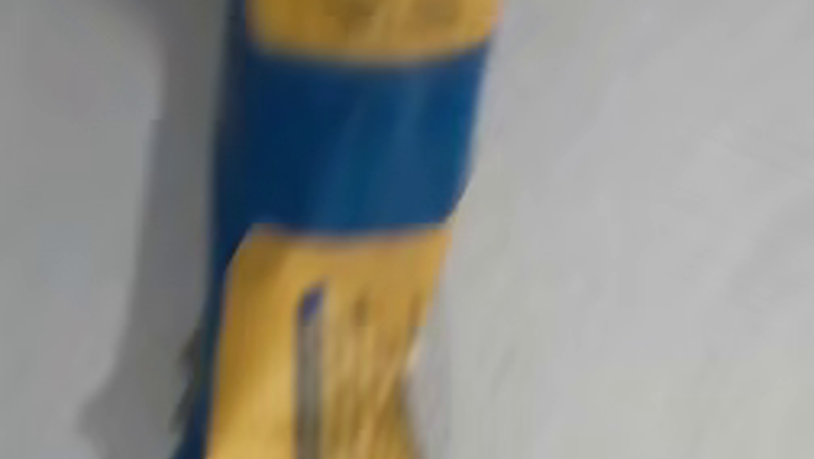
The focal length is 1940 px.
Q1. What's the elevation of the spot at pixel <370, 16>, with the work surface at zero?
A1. 0.036 metres.

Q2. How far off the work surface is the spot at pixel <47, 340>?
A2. 0.000 metres.

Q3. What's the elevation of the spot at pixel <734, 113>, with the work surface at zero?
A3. 0.000 metres.

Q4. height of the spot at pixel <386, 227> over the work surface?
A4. 0.034 metres.

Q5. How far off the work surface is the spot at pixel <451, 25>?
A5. 0.034 metres.

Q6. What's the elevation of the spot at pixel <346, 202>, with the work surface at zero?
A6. 0.035 metres.

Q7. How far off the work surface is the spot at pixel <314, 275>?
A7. 0.035 metres.

